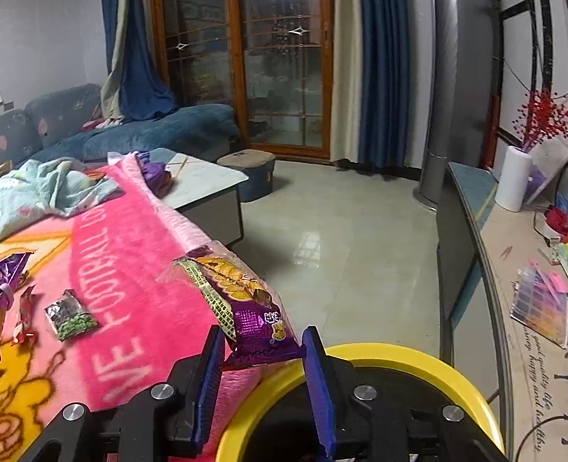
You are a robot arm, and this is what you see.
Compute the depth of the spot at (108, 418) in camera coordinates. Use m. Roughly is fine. about 0.06 metres
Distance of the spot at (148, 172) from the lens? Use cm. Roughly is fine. about 83 centimetres
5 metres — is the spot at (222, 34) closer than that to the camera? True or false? true
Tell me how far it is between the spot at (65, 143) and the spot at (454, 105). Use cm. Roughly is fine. about 282 centimetres
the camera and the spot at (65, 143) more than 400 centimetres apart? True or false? false
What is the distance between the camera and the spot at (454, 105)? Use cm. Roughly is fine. about 135 centimetres
